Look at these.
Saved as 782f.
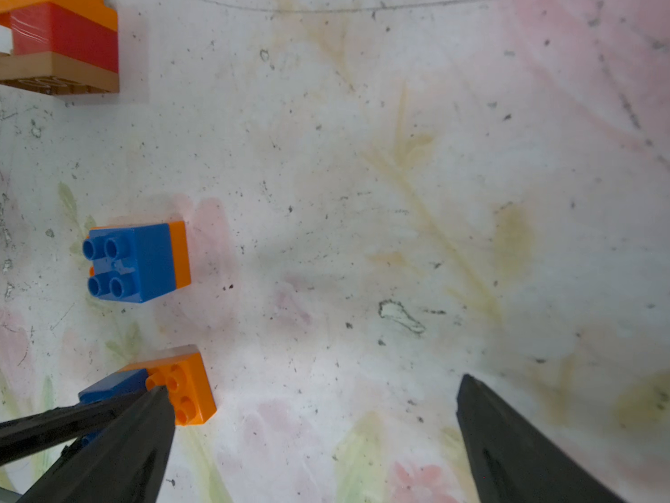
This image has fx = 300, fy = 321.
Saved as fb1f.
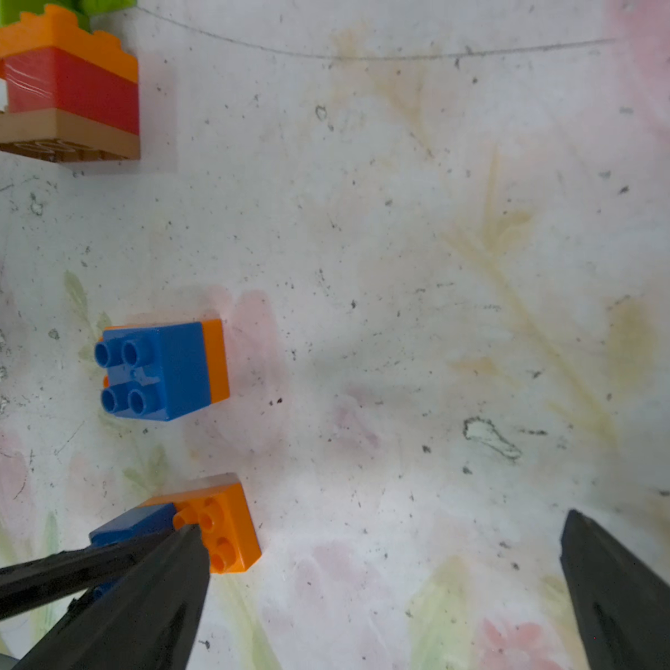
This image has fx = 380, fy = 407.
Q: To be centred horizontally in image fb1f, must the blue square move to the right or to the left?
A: right
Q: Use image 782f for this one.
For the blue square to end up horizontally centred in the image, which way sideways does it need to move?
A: right
